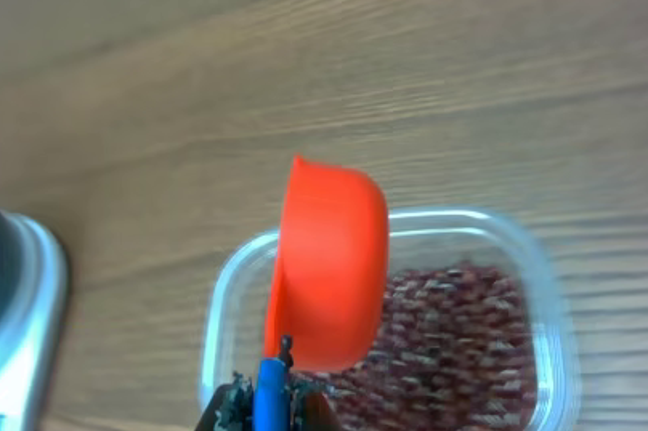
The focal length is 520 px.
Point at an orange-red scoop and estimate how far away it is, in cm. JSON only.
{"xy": [331, 250], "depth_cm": 13.5}
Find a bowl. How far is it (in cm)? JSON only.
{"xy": [438, 234], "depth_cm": 24.7}
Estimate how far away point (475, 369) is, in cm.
24.1
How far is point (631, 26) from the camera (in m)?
0.320
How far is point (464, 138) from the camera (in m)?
0.334
